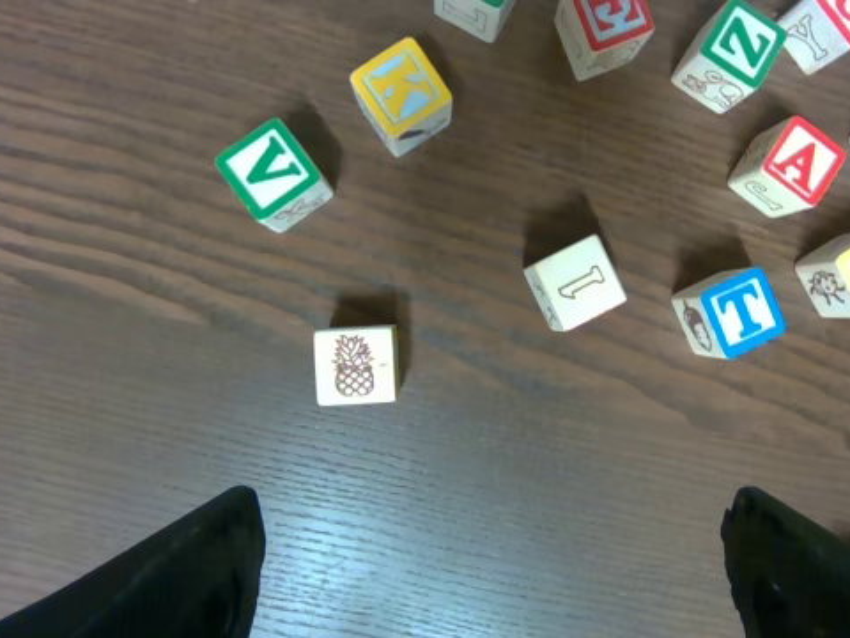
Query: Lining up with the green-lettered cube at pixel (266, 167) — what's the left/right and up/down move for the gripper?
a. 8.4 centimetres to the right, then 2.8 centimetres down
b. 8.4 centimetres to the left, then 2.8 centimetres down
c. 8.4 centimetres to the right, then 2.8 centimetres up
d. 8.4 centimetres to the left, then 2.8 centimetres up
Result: d.
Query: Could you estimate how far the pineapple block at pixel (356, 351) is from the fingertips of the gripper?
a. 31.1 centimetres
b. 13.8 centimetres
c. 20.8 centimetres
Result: b.
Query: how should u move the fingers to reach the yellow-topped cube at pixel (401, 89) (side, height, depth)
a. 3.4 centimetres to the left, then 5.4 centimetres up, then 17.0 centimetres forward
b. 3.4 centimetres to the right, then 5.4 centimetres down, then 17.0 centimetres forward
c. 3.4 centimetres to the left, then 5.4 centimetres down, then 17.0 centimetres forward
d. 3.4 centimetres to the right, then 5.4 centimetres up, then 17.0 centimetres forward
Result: a.
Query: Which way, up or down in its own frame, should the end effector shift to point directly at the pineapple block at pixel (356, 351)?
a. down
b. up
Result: a.
